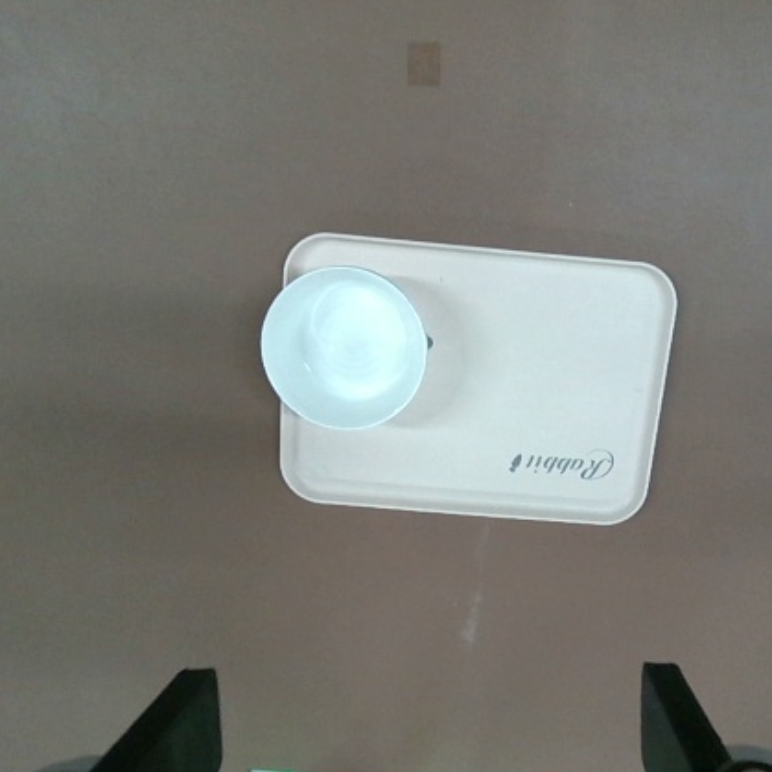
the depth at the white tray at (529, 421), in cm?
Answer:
59 cm
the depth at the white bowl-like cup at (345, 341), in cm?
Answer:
55 cm
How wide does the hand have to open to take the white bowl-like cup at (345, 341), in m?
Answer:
0.12 m
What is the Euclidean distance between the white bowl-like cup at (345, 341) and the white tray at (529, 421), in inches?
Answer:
6 in
